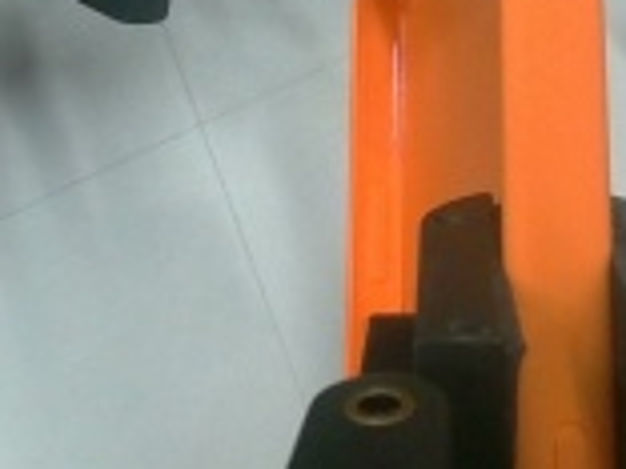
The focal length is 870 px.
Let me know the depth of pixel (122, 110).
32.7 cm or so.
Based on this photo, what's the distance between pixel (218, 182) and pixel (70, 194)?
It's about 5.4 cm.
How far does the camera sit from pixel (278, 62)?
Around 31.6 cm.
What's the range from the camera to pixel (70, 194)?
Roughly 31.3 cm from the viewpoint.
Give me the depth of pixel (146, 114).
Estimated at 32.2 cm.
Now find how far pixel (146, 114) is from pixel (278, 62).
I get 5.0 cm.
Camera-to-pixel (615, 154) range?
Close to 25.0 cm.
